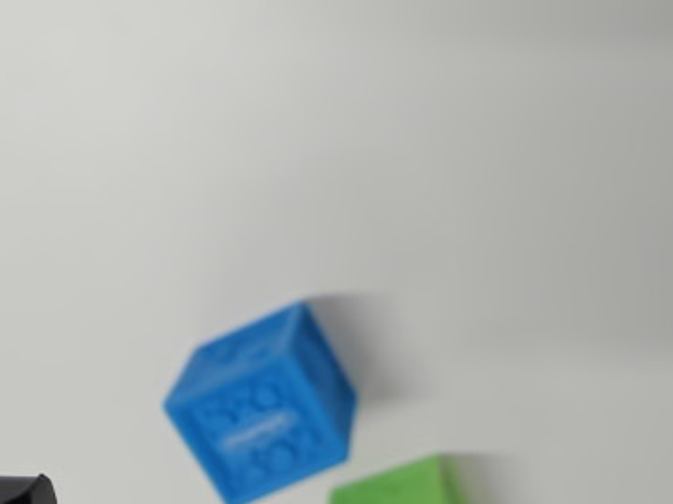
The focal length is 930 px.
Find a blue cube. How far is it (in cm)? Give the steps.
Pixel: (262, 400)
Edge pixels: (186, 442), (342, 371)
Size in pixels = √((342 - 186)² + (442 - 371)²) = 171 px
Actual size ≈ 6.9 cm
Depth = focal length · actual size / size in pixels = 930 · 6.9 / 171 = 37.5 cm
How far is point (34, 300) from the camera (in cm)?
39.7
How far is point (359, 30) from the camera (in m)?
0.363
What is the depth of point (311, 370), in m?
0.367
